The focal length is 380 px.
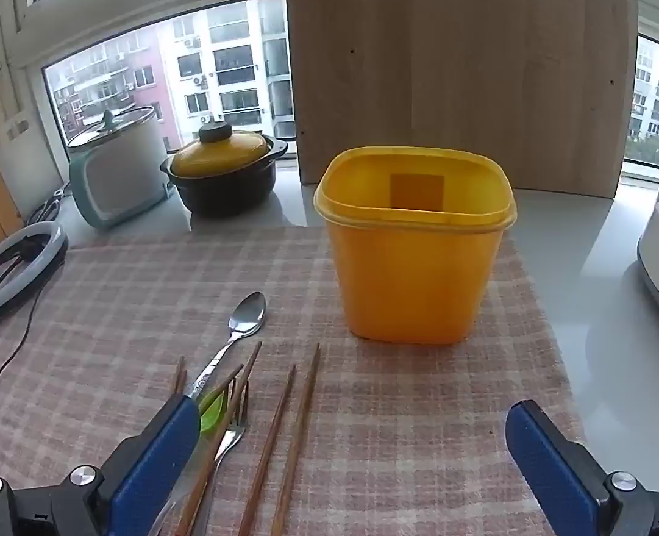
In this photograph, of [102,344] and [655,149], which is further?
[655,149]

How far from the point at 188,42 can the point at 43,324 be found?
1.776ft

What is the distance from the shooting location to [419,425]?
265mm

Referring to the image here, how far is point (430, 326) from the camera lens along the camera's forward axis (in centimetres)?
30.4

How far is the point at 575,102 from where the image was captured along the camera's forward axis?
1.474 ft

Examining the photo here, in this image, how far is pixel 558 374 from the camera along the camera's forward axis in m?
0.279

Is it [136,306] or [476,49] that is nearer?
[136,306]

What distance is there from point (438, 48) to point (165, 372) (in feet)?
1.729

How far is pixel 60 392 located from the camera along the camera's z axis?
307 mm

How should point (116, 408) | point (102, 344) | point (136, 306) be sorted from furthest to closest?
point (136, 306) → point (102, 344) → point (116, 408)

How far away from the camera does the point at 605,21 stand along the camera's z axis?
362 mm

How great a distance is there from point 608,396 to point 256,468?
308mm

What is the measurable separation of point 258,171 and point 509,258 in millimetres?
346

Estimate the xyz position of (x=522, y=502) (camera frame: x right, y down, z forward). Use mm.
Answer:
(135, 164, 200)

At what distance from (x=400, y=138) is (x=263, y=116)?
28.8cm

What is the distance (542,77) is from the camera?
440 mm

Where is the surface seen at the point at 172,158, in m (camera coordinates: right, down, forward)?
(-0.250, -0.174, 0.540)

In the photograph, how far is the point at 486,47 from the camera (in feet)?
1.428

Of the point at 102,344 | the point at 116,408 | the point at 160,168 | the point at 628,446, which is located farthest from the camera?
the point at 160,168

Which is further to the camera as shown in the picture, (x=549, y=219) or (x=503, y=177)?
(x=549, y=219)

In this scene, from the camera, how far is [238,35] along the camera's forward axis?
1.867ft

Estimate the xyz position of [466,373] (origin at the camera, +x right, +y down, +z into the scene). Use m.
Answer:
(0.117, 0.090, 0.296)

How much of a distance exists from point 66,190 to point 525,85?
0.947 m
